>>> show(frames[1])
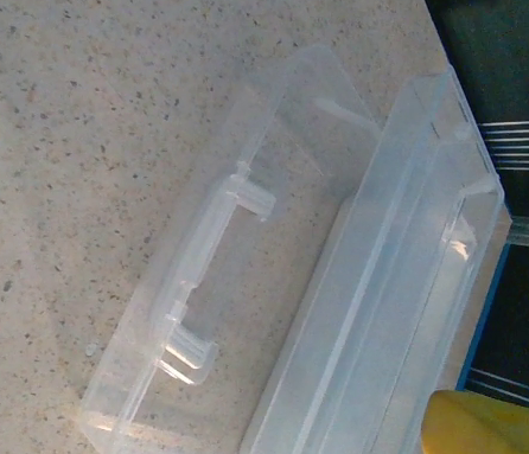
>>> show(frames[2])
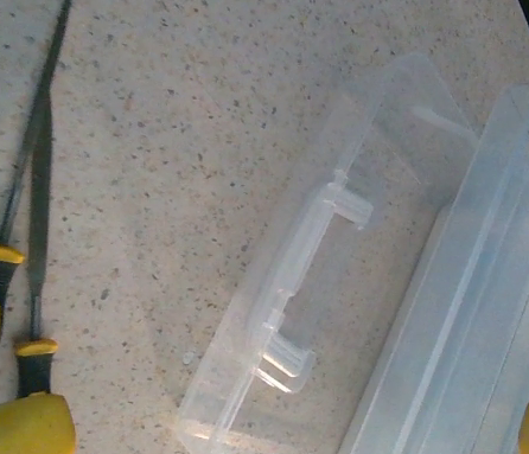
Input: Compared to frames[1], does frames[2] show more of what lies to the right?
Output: no
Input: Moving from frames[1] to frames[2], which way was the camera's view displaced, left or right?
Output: left
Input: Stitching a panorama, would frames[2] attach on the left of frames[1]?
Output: yes
